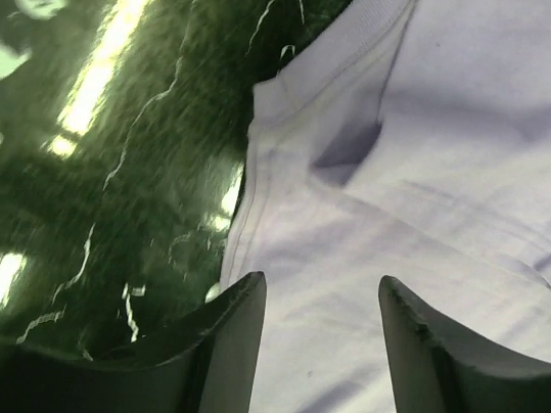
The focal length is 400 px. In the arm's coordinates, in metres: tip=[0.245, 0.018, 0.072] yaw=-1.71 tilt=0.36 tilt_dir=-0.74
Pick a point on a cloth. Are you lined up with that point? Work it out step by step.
Cloth: at (452, 146)
Spot straight below the gripper: (299, 207)
Gap right in the picture ≈ 0.078 m
Gap up in the picture ≈ 0.027 m
Picture right, in the arm's axes = (cos(yaw), sin(yaw)) = (cos(-1.71), sin(-1.71)) = (-0.139, -0.990)
Picture up, in the arm's axes = (-sin(yaw), cos(yaw)) = (0.990, -0.139)
Move = gap right · picture right + gap up · picture up = 0.078 · (-0.139, -0.990) + 0.027 · (0.990, -0.139) = (0.016, -0.081) m
Target = tip + move = (0.245, 0.018) + (0.016, -0.081) = (0.261, -0.063) m
Distance to move = √(0.016² + (-0.081)²) = 0.083 m
Lined up (within 0.02 m)? 0.083 ≥ 0.02, so no
